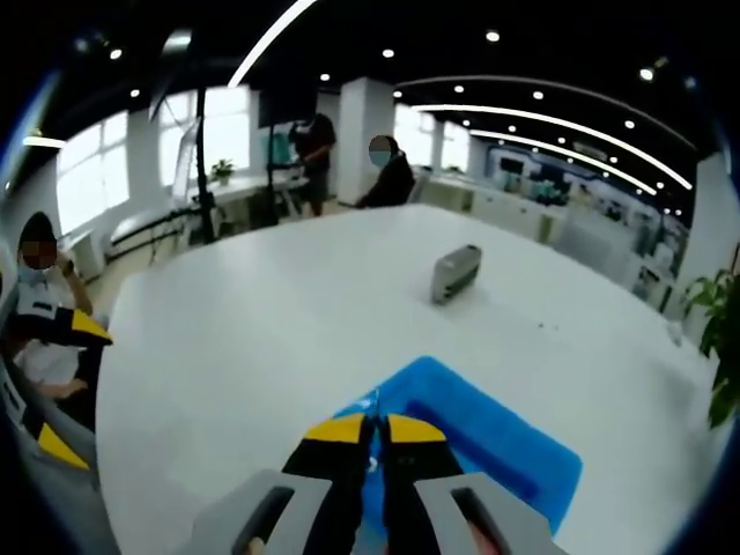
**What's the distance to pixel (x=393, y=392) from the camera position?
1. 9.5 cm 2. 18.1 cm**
2

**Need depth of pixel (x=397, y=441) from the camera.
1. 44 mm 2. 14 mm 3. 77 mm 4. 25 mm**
3

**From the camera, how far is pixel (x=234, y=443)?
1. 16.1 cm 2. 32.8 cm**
1

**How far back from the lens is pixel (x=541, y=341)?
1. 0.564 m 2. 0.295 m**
2

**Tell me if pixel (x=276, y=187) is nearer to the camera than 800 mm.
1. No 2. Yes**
1

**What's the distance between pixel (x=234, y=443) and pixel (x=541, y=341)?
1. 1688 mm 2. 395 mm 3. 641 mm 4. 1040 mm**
2

